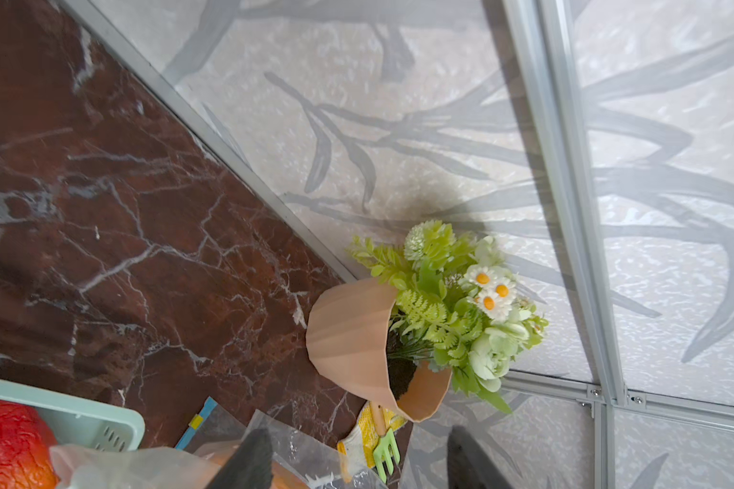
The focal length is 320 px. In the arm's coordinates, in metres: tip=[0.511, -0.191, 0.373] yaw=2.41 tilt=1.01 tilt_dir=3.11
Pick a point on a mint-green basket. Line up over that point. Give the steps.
Mint-green basket: at (90, 428)
Going straight down, the gripper lands at: (82, 344)
Error right in the picture ≈ 0.010 m
Error up in the picture ≈ -0.077 m
Picture right, in the arm's axes = (cos(yaw), sin(yaw)) = (cos(2.41), sin(2.41)) = (-0.744, 0.668)
Picture up, in the arm's axes = (-sin(yaw), cos(yaw)) = (-0.668, -0.744)
Move = error right × picture right + error up × picture up = 0.010 × (-0.744, 0.668) + (-0.077) × (-0.668, -0.744) = (0.044, 0.064) m
Target = tip + move = (0.511, -0.191) + (0.044, 0.064) = (0.555, -0.127) m
Distance to move = √(0.044² + 0.064²) = 0.078 m
Lined up to begin with (within 0.02 m)? 0.078 ≥ 0.02, so no
